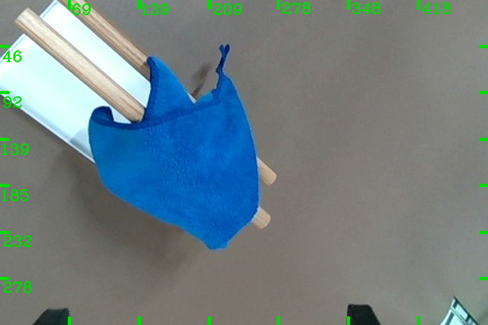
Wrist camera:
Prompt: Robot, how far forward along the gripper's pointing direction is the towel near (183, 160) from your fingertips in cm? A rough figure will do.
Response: 17

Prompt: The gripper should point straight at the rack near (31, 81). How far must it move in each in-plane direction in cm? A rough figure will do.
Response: 18 to the left / 9 up

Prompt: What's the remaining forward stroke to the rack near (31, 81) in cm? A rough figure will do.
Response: 26

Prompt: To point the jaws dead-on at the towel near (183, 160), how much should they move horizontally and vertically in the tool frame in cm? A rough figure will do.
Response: 3 to the left / 3 up

